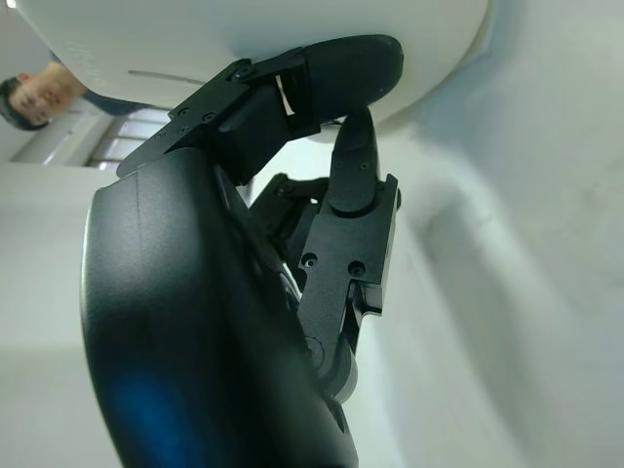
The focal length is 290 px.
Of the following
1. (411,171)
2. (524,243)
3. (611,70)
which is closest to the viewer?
(611,70)

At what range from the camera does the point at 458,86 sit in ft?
0.344

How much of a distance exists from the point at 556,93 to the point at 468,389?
98 millimetres

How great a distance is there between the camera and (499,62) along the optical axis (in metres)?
0.091

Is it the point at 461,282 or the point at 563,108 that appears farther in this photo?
the point at 461,282

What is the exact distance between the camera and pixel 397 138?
0.139 meters

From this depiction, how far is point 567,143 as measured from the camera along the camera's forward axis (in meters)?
0.074

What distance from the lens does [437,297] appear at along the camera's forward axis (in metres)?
0.116

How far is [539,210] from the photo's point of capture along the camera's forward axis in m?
0.081

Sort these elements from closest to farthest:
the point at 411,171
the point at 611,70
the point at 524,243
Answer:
1. the point at 611,70
2. the point at 524,243
3. the point at 411,171

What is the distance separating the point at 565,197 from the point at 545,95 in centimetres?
2.9

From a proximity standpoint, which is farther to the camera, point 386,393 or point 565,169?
point 386,393

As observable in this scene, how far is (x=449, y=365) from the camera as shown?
0.111m

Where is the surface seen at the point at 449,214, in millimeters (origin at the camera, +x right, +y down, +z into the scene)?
(55, -4, 110)

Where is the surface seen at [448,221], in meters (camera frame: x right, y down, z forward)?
(0.055, -0.002, 0.111)

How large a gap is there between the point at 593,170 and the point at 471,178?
3.5cm

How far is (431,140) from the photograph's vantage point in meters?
0.119

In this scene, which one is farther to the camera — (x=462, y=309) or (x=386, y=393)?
(x=386, y=393)

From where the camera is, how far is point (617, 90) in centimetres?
6.4

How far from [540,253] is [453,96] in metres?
0.063

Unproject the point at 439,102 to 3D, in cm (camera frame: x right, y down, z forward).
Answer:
(5.3, -4.8, 11.3)

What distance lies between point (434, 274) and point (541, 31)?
0.277 ft
